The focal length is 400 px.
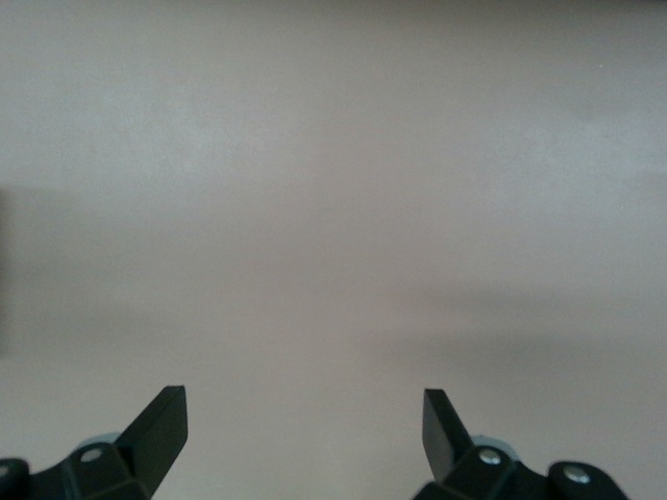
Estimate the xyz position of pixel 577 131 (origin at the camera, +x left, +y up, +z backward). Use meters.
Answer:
(-0.328, 0.163, -0.542)

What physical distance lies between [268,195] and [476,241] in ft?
0.975

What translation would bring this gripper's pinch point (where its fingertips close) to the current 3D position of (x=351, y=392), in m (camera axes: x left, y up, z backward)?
(-0.034, -0.148, -0.431)

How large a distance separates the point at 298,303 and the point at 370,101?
29.6cm

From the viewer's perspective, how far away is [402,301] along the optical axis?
57.6 cm

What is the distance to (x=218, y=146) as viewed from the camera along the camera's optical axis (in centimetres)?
54.9

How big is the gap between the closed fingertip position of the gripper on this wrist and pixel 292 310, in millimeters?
419

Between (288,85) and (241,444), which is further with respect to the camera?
(241,444)

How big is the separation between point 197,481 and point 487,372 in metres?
0.471

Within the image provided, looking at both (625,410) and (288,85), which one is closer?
(288,85)

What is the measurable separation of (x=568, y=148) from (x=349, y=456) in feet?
1.787

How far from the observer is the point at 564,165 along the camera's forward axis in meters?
0.548

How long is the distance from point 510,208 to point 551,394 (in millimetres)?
284

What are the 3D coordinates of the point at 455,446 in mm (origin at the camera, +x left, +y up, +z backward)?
(-34, -55, -114)

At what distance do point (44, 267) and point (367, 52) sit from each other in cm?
54.4

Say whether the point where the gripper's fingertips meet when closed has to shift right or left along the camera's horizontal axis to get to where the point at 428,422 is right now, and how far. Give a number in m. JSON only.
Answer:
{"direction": "right", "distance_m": 0.044}

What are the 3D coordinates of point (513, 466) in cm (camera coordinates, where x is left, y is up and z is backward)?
(-4.5, -5.4, -10.1)

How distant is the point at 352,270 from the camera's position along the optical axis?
57.1 centimetres

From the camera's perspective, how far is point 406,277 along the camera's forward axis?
572 mm

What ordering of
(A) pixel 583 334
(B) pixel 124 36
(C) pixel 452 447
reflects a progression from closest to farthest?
(C) pixel 452 447, (B) pixel 124 36, (A) pixel 583 334

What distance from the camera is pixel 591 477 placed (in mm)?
93

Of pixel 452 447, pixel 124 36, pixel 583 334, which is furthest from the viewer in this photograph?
pixel 583 334

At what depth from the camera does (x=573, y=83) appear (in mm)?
534

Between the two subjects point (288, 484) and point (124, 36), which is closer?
point (124, 36)

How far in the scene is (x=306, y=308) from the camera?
579 mm

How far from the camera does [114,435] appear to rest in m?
0.604

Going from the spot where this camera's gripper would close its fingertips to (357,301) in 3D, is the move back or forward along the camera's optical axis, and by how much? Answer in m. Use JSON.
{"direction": "forward", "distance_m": 0.413}
